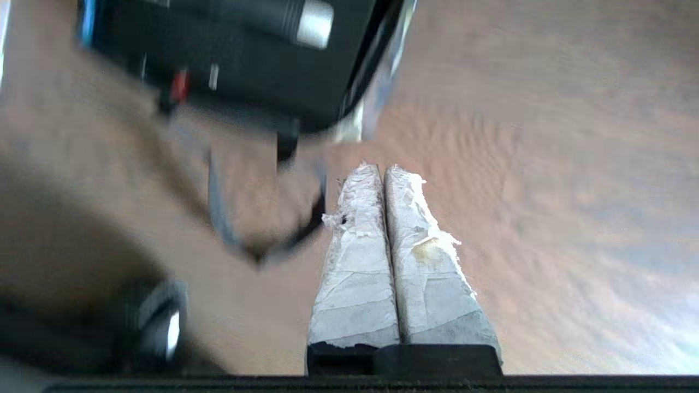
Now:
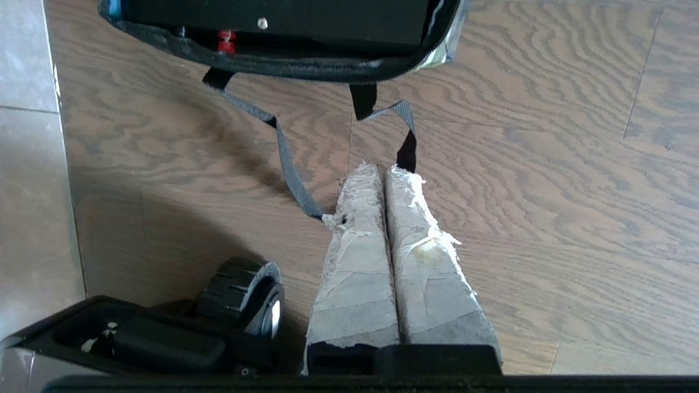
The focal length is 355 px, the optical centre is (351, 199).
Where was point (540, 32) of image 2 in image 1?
[438, 132]
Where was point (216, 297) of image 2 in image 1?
[110, 310]
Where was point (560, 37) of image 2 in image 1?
[451, 139]
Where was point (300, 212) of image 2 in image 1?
[216, 242]
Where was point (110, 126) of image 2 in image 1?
[45, 128]
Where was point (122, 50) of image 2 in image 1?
[79, 63]
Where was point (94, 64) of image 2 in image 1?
[46, 69]
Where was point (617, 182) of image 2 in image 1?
[484, 259]
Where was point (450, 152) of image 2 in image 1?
hidden
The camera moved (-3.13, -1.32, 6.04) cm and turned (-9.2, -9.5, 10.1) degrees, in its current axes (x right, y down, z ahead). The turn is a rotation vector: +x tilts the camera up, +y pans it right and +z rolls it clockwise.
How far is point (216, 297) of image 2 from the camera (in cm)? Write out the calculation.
Same point in image 1: (110, 310)
Lens distortion: small
Without the rotation = (110, 310) rotated by (9.2, 9.5, -10.1) degrees = (210, 274)
Shift in y = 274 - 297 = -23 px
Pixels from centre = 274 - 199 = 75 px
Depth = (focal length · move down - pixels from centre · move ahead) / shift = (355 · (-1.32) - 75 · 6.04) / (-23) = (-468.6 - 453) / (-23) = -921.6 / (-23) = 40.1 cm
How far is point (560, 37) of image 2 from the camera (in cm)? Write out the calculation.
Same point in image 1: (451, 139)
Lens distortion: small
Without the rotation = (451, 139) rotated by (9.2, 9.5, -10.1) degrees = (505, 48)
Shift in x = 505 - 560 = -55 px
Pixels from centre = 505 - 351 = 154 px
Depth = (focal length · move right - pixels from centre · move ahead) / shift = (355 · (-3.13) - 154 · 6.04) / (-55) = (-1111.15 - 930.16) / (-55) = -2041.31 / (-55) = 37.1 cm
